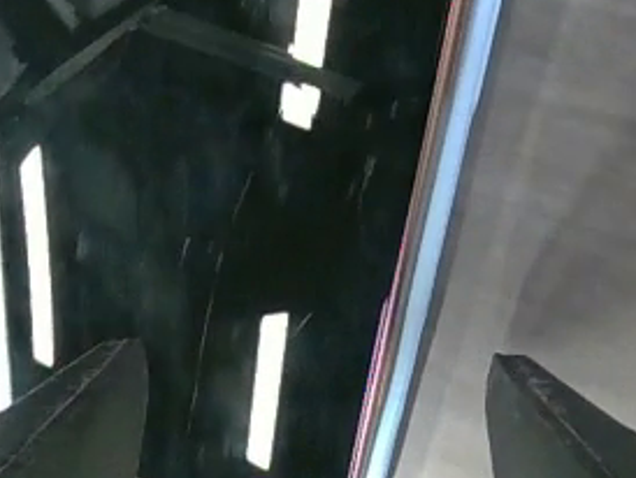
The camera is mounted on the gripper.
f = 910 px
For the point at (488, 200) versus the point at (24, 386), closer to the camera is the point at (488, 200).
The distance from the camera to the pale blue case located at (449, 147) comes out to 13 centimetres.
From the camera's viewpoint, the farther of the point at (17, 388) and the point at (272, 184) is the point at (17, 388).
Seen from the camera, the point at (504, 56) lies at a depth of 14 centimetres.
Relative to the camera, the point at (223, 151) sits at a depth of 14 centimetres.
